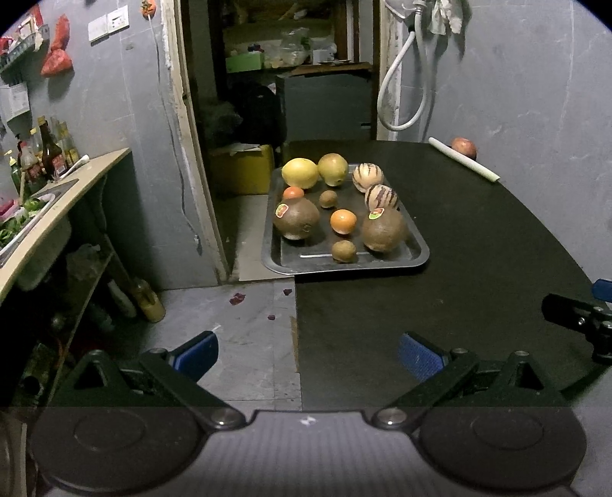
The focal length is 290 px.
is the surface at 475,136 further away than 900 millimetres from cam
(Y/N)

N

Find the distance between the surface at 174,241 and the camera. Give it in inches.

44.5 inches.

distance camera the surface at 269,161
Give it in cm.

177.8 centimetres.

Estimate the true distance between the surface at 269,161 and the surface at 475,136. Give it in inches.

Just about 55.8 inches.

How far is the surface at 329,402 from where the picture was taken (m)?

Roughly 0.214 metres from the viewpoint.

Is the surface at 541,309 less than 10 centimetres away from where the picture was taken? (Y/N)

N

